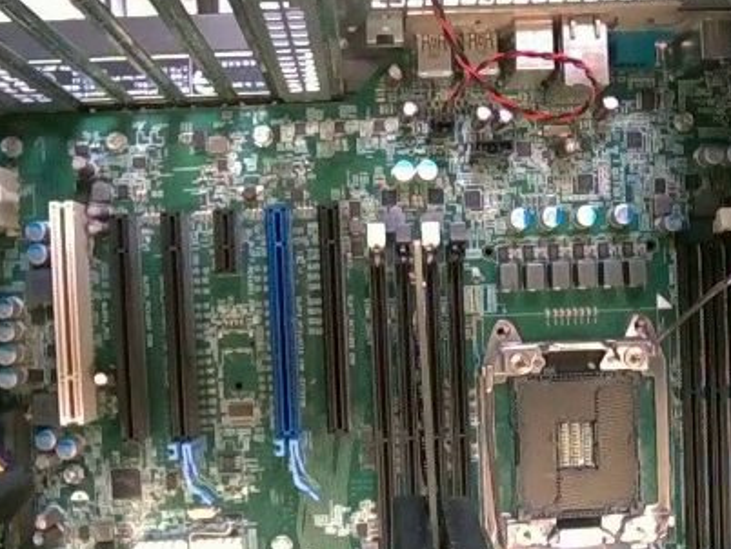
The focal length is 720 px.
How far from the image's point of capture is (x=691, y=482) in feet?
0.93

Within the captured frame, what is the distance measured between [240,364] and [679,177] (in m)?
0.20

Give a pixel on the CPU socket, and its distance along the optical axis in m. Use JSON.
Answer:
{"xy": [570, 448], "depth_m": 0.288}

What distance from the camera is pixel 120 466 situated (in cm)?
28.8

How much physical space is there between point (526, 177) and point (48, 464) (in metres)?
0.22

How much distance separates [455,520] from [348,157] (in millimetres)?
186

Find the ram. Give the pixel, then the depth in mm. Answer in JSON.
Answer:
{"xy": [424, 368], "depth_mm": 285}

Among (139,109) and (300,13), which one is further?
(139,109)

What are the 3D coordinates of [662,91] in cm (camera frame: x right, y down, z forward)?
(12.2, -7.5, 29.6)

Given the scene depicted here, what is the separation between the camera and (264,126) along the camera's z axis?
0.29 metres

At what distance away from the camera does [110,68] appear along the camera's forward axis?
25.1 cm

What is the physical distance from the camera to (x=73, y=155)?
0.962 feet

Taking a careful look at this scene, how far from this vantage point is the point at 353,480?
0.945ft

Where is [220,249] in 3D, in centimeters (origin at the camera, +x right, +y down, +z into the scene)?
(-5.6, -0.9, 28.2)

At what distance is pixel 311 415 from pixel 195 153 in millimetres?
116

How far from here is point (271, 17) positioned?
20.8cm

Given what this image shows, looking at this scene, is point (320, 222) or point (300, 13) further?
point (320, 222)

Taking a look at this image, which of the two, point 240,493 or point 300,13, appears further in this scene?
point 240,493

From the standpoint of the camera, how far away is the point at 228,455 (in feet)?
0.95
